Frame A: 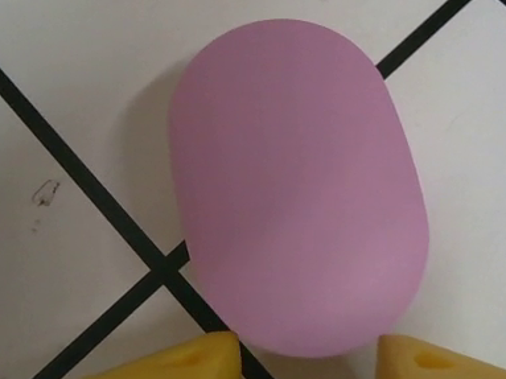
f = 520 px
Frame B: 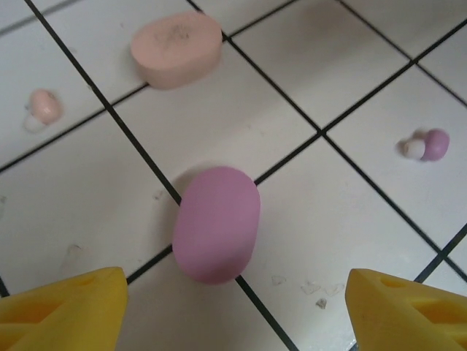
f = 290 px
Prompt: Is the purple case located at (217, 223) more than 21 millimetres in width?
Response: Yep

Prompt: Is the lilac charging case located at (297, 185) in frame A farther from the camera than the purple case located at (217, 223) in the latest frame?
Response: Nope

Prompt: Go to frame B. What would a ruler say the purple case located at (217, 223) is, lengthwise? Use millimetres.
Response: 60 millimetres

